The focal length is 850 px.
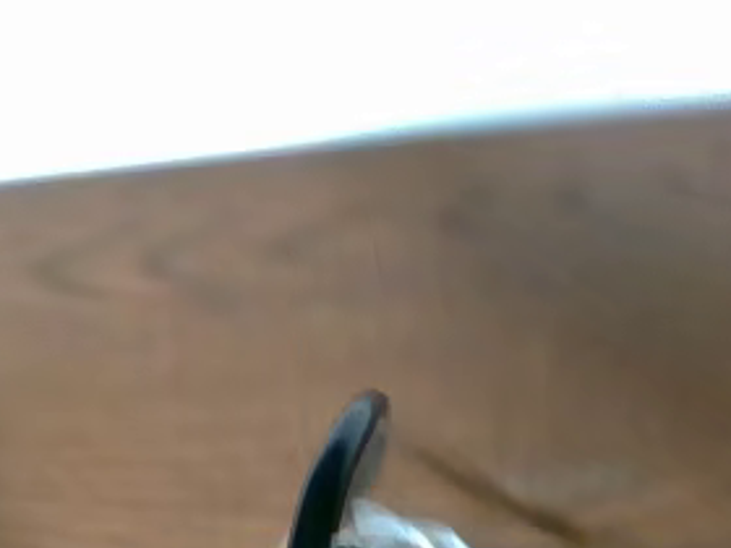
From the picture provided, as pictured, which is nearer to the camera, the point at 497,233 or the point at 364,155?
the point at 497,233

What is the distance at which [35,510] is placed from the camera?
22.78 inches

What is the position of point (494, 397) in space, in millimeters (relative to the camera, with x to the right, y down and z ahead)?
(89, 87, 601)

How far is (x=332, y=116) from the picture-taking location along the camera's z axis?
0.707 m

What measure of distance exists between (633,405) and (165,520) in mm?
330

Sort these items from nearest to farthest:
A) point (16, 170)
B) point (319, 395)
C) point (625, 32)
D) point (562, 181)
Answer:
point (319, 395) < point (625, 32) < point (562, 181) < point (16, 170)

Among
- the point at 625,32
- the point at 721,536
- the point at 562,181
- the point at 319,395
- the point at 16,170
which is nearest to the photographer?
the point at 721,536

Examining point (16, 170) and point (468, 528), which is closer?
point (468, 528)

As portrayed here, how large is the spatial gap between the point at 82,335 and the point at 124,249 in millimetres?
83

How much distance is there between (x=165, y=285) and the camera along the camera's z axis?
67.1 cm

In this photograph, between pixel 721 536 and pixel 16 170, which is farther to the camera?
pixel 16 170

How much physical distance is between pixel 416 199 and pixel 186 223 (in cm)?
19.0

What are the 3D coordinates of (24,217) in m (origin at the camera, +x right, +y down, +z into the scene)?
(-0.299, -0.049, 0.719)

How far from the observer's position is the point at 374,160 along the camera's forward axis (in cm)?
72.1

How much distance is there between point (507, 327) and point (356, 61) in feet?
0.759

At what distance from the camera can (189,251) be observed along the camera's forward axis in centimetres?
68.7

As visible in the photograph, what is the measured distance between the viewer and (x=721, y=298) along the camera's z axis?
63.0cm

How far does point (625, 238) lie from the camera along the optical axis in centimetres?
66.3

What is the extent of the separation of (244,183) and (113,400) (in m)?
0.216

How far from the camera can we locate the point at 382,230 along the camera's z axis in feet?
2.240

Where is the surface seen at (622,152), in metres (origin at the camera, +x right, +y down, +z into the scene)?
(0.202, -0.095, 0.705)

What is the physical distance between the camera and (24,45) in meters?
0.622
